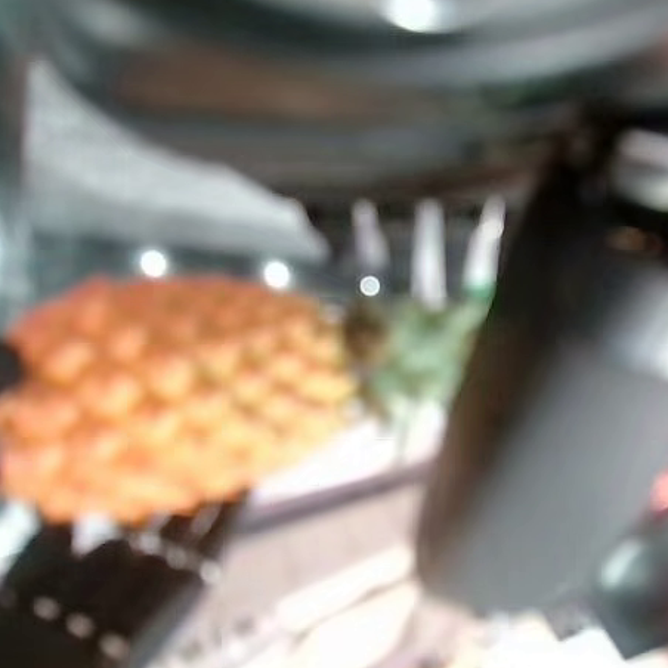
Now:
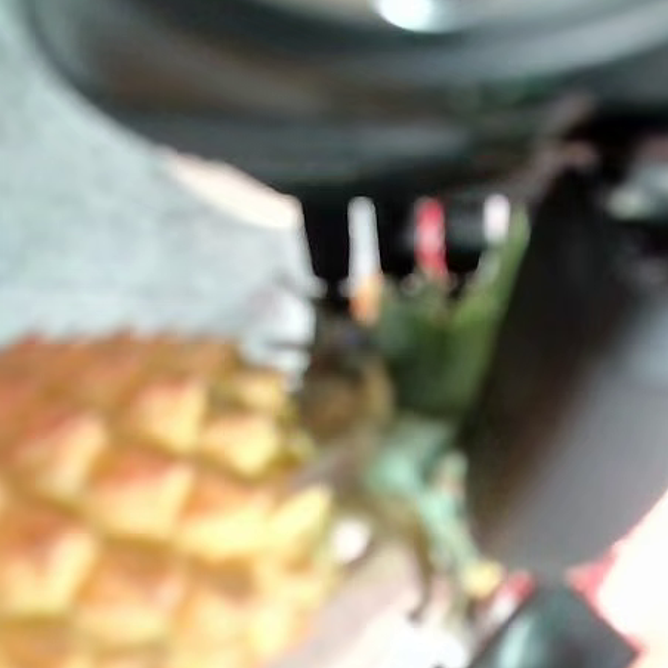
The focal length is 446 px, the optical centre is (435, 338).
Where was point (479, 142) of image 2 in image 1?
on the gripper
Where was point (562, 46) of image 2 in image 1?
on the gripper
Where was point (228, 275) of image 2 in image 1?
hidden
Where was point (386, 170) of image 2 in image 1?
on the gripper
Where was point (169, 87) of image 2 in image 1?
on the gripper
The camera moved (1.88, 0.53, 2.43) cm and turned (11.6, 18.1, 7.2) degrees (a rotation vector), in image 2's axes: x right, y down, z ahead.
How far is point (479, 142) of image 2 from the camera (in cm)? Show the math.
Same point in image 1: it moves with the camera, so can't triangulate
Depth ~ 5.6 cm
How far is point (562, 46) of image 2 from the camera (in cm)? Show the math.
Same point in image 1: it moves with the camera, so can't triangulate
Depth ~ 4.3 cm
